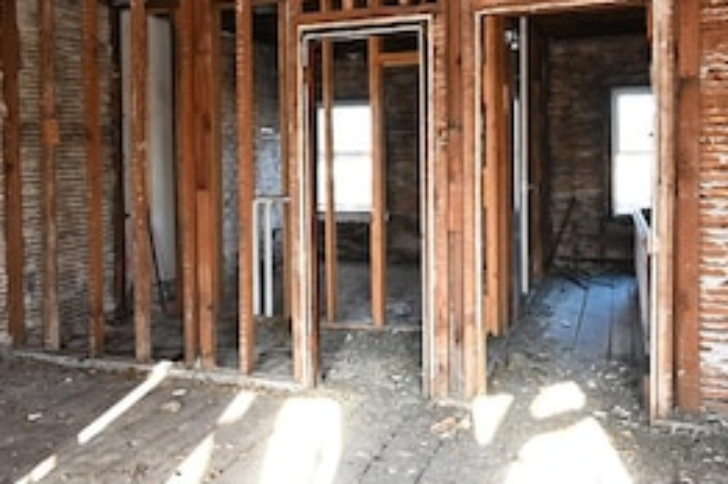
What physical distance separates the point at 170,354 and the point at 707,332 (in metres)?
3.31

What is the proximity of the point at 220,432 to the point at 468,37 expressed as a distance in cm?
243

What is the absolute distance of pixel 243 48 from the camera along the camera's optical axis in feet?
13.0

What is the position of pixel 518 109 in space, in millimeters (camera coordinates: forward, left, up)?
(6315, -1440, 1253)

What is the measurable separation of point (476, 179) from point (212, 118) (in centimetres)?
176

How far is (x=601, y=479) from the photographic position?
3.02m

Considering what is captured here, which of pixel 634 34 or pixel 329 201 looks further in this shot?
pixel 634 34

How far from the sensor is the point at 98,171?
4678 mm

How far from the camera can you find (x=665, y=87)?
3352mm

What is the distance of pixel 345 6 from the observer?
3886 millimetres

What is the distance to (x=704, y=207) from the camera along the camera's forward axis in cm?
339

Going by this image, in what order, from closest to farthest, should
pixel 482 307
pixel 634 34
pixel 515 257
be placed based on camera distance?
pixel 482 307 < pixel 515 257 < pixel 634 34

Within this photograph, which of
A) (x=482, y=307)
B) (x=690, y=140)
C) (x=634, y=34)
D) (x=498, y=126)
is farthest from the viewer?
(x=634, y=34)

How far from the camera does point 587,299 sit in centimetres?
677

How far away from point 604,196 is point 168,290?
5.19 m

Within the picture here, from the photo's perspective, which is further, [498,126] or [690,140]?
[498,126]

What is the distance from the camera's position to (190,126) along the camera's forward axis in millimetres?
4358

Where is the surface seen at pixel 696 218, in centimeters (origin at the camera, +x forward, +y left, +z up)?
(340, -164, 14)

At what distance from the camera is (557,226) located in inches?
336

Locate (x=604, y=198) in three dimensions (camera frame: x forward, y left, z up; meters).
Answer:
(8.33, -2.92, 0.57)

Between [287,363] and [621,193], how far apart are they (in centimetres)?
531

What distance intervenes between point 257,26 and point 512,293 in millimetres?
4086

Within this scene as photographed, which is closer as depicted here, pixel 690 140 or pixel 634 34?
pixel 690 140
